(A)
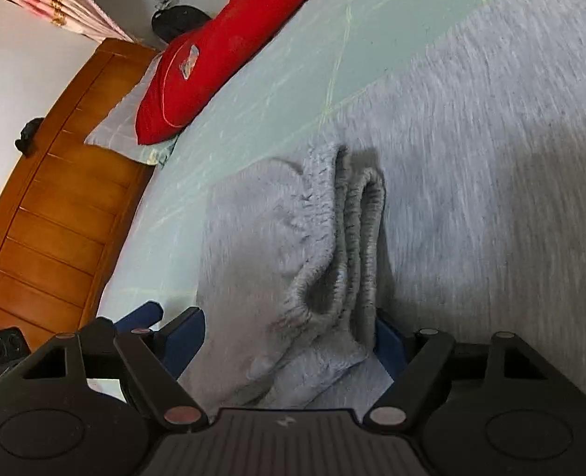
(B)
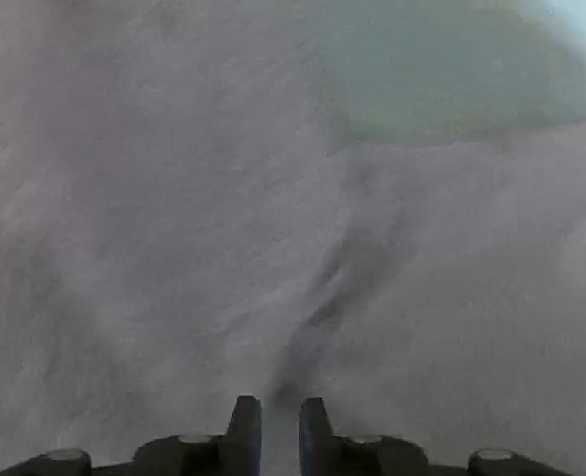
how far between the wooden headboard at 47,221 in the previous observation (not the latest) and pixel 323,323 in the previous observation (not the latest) 131.7 centimeters
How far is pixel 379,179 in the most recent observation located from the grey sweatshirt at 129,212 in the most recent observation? 12.8 centimeters
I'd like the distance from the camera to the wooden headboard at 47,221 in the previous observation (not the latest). 106.0 centimeters
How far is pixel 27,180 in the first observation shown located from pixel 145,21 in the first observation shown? 116.0 centimeters
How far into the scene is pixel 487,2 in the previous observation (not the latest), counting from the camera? 16.8 centimeters
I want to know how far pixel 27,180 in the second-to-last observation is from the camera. 104.3 centimeters
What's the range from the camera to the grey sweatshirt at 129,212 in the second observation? 24.9 centimeters
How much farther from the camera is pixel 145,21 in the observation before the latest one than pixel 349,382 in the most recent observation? 131.0 centimeters
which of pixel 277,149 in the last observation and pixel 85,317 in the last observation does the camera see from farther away pixel 277,149 in the last observation
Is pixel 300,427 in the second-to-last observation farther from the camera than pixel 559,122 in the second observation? no
